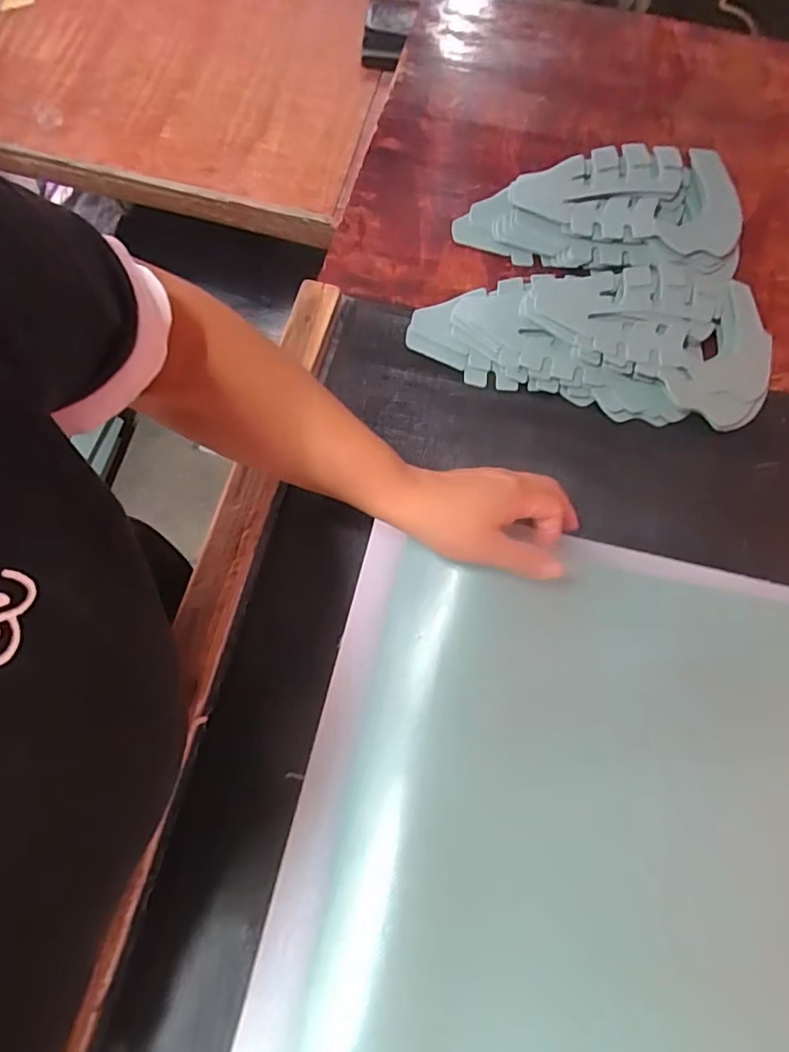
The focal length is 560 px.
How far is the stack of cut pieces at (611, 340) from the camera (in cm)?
45.9
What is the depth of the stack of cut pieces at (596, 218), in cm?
49.9
